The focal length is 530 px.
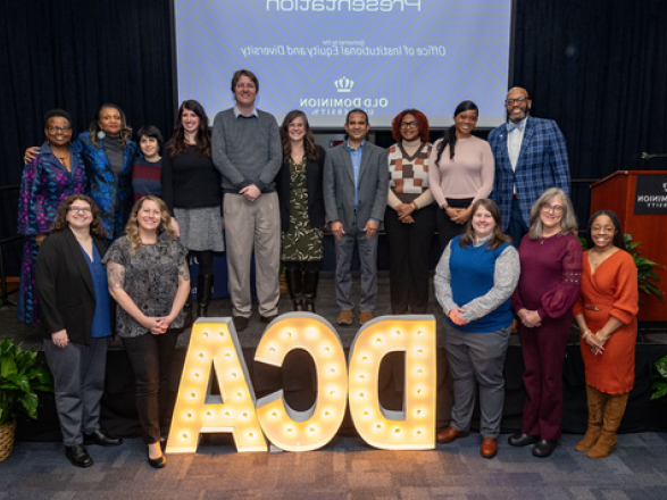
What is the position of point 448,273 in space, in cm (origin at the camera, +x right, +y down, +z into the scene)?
(58, 12, 266)

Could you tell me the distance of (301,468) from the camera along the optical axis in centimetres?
259

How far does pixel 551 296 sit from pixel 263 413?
153 cm

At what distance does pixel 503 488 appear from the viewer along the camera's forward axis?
240 centimetres

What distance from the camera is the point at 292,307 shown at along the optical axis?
3664 mm

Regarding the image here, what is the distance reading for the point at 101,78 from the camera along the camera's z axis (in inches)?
218

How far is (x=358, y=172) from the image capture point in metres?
3.22

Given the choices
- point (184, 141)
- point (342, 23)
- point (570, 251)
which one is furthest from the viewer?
point (342, 23)

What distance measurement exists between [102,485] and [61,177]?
168cm

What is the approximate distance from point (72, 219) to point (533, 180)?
251cm

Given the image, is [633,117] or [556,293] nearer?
[556,293]

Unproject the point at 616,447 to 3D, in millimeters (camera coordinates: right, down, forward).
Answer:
(1528, 1064, 2814)

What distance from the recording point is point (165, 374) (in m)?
2.68

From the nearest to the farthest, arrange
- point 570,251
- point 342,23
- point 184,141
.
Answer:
point 570,251 → point 184,141 → point 342,23

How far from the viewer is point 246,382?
262 centimetres

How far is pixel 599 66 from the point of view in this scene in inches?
218

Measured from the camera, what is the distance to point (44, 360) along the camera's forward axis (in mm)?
2908

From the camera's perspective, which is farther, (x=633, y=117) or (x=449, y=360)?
(x=633, y=117)

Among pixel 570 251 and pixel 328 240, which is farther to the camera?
pixel 328 240

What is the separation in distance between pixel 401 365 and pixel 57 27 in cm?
505

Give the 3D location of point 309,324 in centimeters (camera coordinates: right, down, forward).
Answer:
(-12, 37, 258)

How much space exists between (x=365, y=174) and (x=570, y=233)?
4.07 feet

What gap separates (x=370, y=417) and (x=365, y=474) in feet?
0.89
